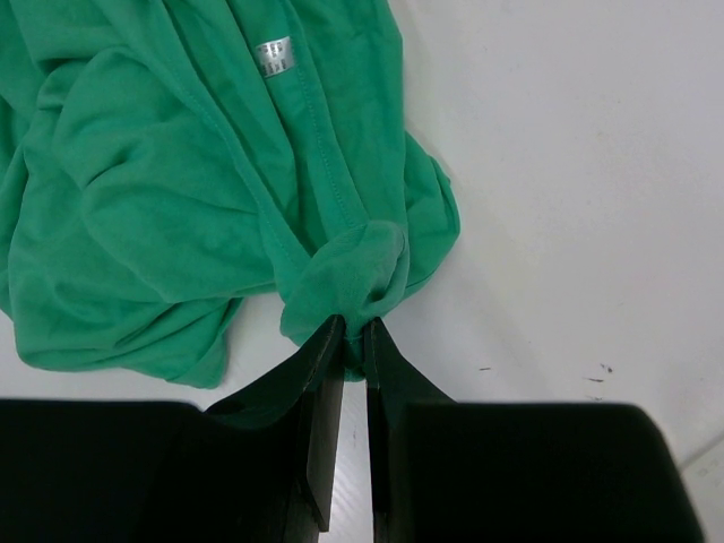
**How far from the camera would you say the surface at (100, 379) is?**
27.3cm

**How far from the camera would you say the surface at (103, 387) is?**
27.4cm

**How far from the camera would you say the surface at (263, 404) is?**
7.6cm

